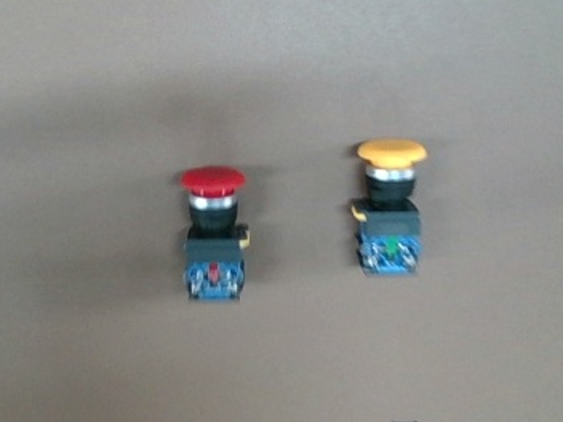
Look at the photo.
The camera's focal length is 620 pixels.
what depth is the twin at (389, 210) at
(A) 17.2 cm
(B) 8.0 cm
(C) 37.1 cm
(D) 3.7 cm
(C) 37.1 cm
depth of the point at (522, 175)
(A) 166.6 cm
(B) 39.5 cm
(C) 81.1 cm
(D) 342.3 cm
(B) 39.5 cm
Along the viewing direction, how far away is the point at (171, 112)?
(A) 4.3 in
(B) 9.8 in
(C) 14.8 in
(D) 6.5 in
(C) 14.8 in
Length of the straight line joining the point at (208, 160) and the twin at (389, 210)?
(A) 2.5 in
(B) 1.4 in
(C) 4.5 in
(C) 4.5 in
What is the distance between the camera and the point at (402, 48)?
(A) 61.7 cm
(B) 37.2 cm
(B) 37.2 cm
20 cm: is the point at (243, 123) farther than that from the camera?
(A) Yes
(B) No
(A) Yes
